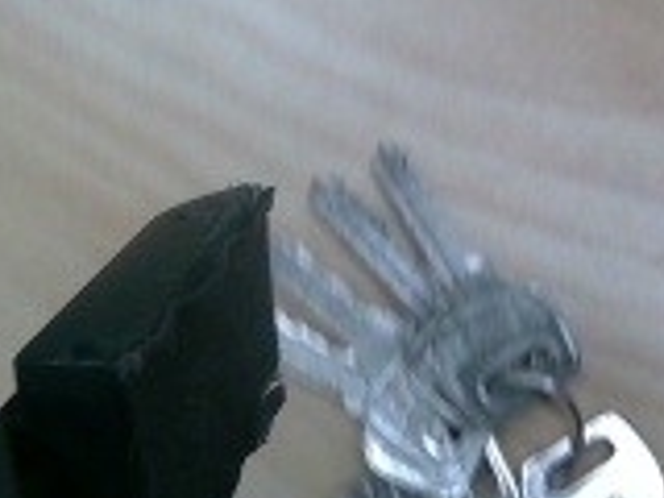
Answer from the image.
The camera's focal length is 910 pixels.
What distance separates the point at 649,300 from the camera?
15.3 centimeters
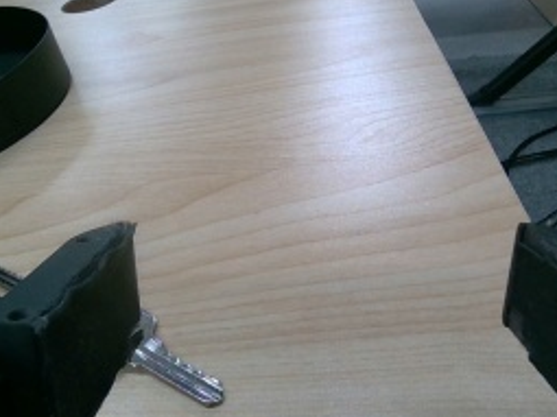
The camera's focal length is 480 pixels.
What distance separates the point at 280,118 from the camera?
22.7 centimeters
